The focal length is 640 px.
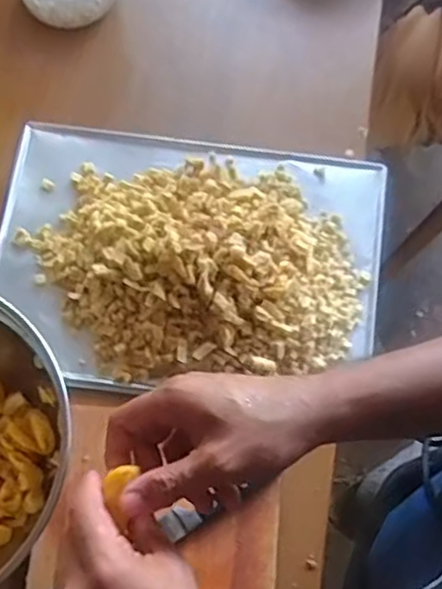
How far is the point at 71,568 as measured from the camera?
1.087 feet

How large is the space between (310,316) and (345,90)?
386mm

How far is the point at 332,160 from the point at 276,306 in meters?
0.229

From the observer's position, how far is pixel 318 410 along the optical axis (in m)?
0.372

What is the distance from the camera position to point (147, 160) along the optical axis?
2.820ft

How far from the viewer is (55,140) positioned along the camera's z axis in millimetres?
857

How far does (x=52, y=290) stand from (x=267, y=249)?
0.255 metres

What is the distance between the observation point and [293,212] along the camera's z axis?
2.652 feet

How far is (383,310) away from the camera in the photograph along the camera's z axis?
64.64 inches

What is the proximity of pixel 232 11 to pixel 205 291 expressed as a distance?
45.7cm

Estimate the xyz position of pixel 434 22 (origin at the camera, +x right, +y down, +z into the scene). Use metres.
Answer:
(0.355, -0.442, 1.187)

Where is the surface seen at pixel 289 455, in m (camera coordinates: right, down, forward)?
(0.040, 0.097, 0.369)

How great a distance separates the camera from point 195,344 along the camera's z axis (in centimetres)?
71.7

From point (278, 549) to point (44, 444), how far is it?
0.271 m

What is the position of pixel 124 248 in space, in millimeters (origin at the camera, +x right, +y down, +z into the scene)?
(-107, -45, 717)

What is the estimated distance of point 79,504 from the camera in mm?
357

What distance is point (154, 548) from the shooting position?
370 millimetres

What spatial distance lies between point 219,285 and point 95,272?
0.142 metres
